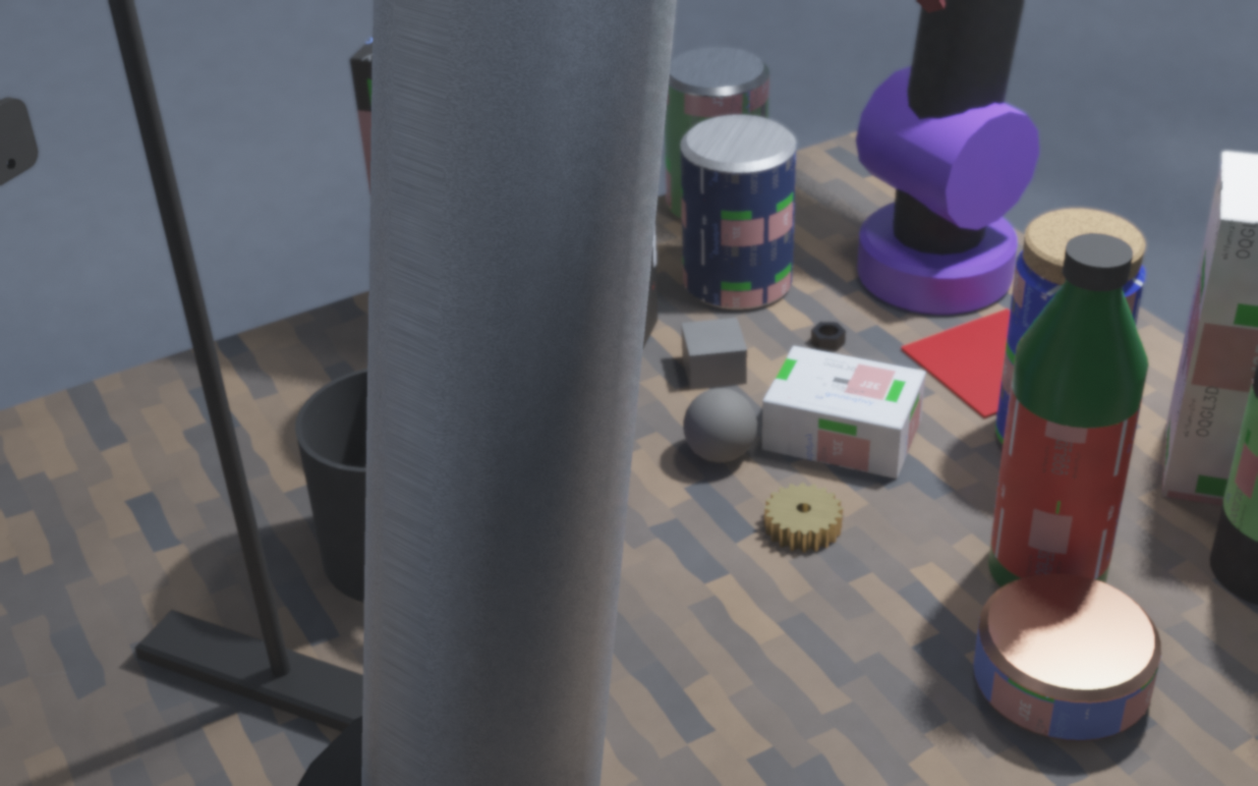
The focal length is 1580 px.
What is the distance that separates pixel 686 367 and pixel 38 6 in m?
3.41

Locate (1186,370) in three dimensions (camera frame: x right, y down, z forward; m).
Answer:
(0.297, -0.012, 0.843)

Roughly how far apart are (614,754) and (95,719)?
10.13 inches

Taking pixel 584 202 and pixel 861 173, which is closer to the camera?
pixel 584 202

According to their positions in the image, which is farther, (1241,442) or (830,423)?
(830,423)

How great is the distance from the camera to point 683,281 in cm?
107.0

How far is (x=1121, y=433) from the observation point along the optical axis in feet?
2.47

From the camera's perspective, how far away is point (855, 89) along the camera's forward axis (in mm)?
3370

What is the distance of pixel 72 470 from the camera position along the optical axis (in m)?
0.94

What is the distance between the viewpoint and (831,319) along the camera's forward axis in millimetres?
1036

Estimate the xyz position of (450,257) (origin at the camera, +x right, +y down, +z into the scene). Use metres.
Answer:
(-0.045, -0.034, 0.396)

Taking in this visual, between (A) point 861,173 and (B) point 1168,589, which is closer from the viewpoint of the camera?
(B) point 1168,589

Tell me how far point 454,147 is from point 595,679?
173 millimetres

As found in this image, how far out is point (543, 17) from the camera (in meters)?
0.37

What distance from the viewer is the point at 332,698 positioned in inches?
30.21

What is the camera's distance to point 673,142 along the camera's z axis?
3.636 feet

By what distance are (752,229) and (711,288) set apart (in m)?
0.05
